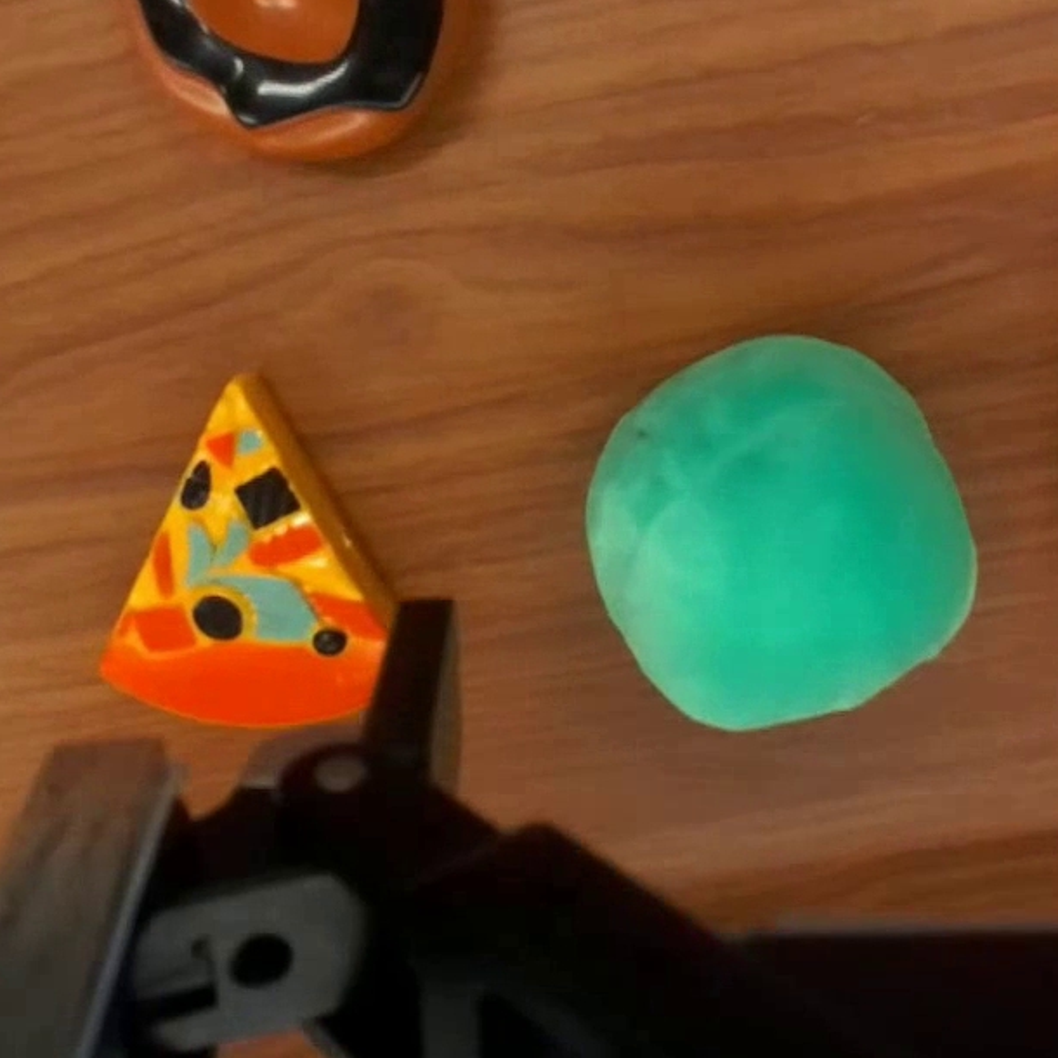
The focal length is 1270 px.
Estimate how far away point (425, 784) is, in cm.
11.3
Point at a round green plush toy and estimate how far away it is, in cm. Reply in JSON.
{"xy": [777, 517], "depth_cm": 19.0}
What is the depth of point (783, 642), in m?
0.194
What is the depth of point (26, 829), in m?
0.104
